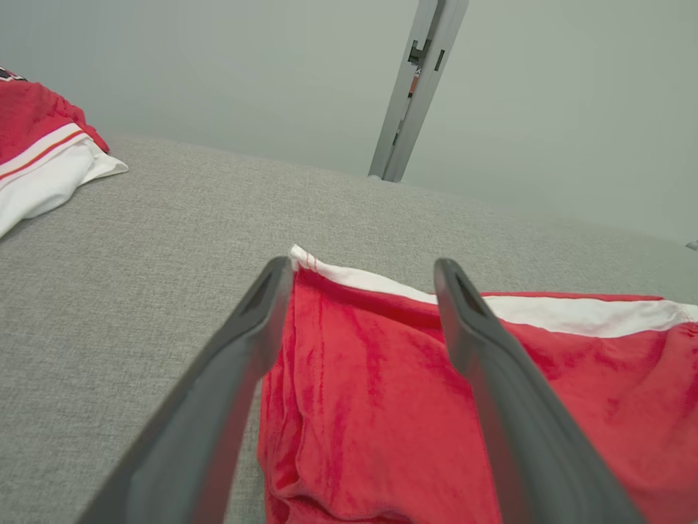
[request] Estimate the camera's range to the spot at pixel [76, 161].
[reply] Maybe 11.1in.
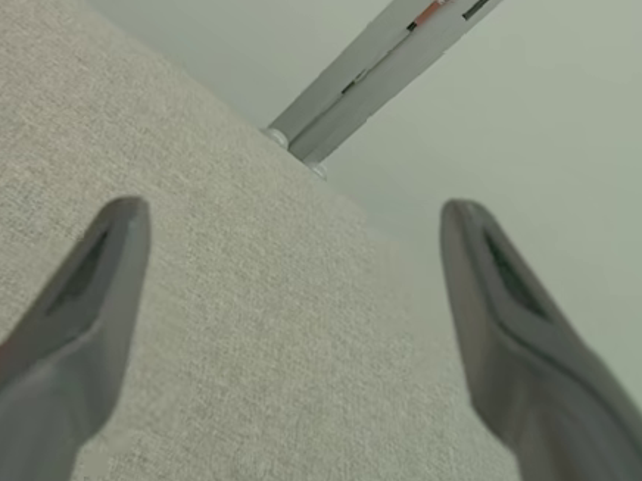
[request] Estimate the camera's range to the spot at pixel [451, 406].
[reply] Maybe 15.7in.
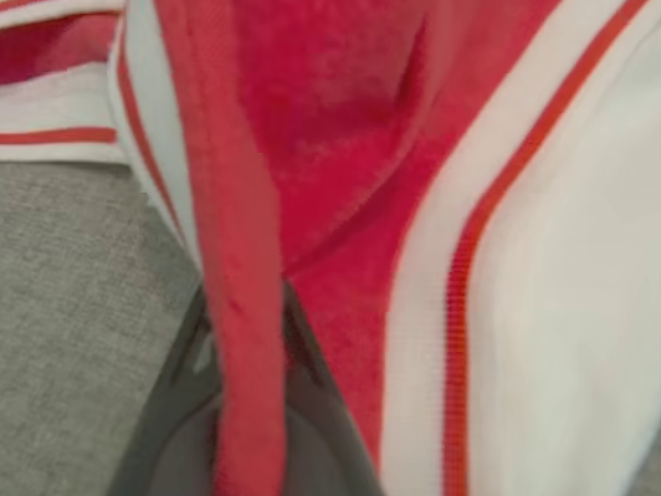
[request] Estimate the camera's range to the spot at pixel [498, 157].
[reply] Maybe 5.1in.
